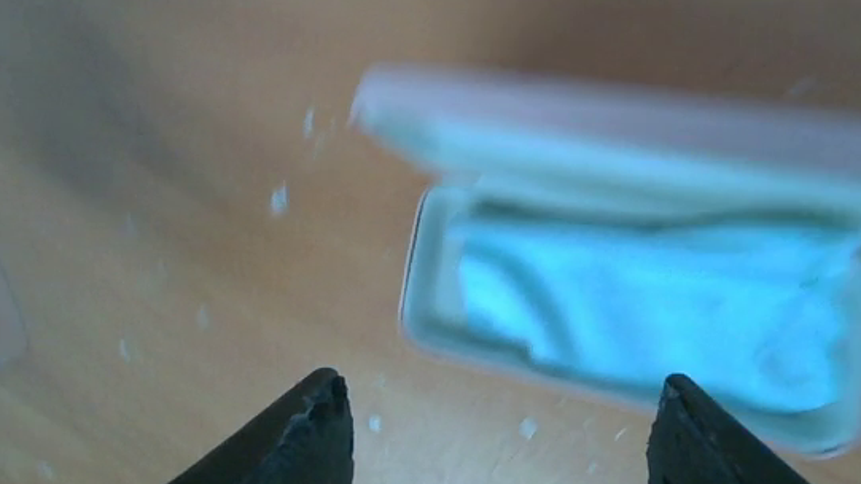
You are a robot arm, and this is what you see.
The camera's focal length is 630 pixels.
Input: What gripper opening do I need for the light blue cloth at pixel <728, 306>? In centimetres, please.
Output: 5.8 centimetres
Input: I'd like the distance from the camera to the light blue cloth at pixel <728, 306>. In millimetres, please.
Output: 216 millimetres
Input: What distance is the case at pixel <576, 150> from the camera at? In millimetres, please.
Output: 169 millimetres
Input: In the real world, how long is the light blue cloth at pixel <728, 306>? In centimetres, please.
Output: 13.5 centimetres
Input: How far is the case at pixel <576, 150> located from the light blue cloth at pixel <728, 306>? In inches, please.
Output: 3.6 inches
